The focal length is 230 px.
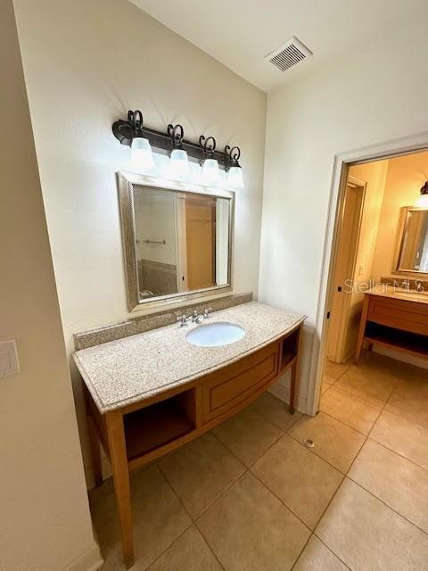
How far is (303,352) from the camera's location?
187cm

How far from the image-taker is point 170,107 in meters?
1.33

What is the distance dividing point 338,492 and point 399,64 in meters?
2.40

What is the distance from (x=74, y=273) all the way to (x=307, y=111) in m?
1.82

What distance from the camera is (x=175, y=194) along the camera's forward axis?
4.74 feet

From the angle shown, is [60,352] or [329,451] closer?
[60,352]

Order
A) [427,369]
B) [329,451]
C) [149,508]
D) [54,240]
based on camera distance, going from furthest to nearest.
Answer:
[427,369]
[329,451]
[149,508]
[54,240]

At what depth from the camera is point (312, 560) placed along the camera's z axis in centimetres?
106

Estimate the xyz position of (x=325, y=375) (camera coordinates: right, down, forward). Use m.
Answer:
(1.21, 0.97, 2.48)

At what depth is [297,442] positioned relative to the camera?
1664 millimetres

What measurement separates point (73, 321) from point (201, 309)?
81 centimetres

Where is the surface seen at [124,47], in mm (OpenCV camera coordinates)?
(-444, -1176, 1138)

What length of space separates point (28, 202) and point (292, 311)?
5.61ft

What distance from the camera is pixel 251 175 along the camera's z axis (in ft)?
6.06

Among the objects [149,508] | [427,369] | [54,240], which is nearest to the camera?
[54,240]

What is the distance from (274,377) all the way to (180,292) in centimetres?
84

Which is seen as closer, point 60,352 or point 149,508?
point 60,352

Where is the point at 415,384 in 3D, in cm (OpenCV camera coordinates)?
(201, 100, 230)

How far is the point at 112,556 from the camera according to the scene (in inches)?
42.1

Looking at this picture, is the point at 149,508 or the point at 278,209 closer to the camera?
the point at 149,508

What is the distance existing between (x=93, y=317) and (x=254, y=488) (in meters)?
1.37

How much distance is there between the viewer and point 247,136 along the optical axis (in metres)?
1.75

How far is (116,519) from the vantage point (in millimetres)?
1218
